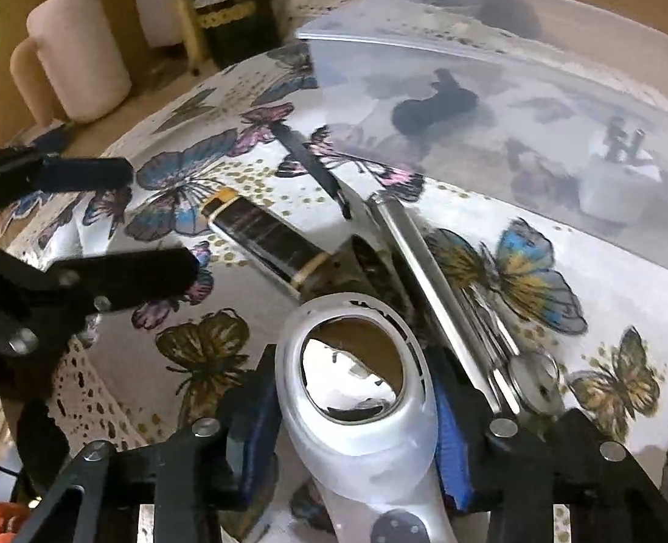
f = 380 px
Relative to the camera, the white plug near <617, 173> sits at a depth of 11.2cm.
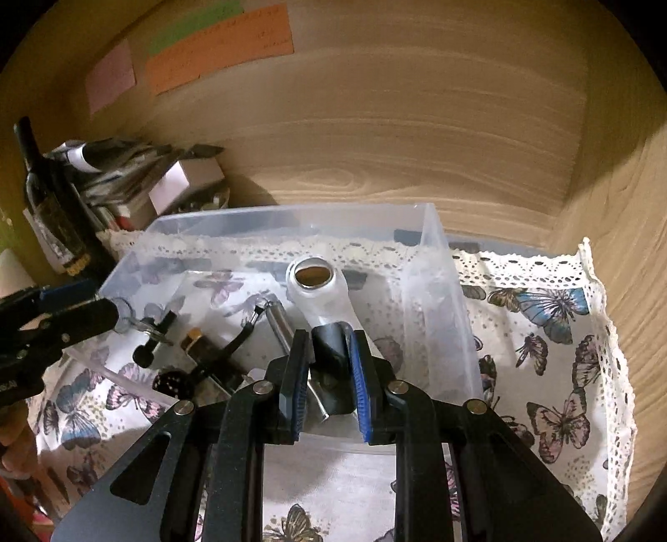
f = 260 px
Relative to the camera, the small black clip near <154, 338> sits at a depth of 18.5cm.
